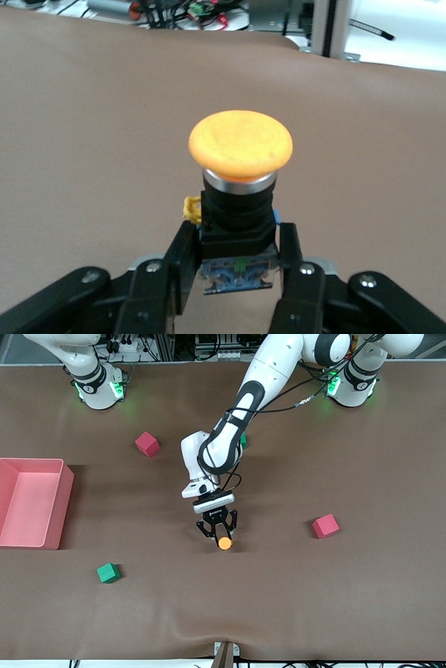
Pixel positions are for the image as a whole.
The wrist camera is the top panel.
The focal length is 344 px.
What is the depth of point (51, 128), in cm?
33.5
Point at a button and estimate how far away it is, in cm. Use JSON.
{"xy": [240, 144], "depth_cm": 11.9}
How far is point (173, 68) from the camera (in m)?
0.43
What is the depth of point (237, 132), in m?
0.12
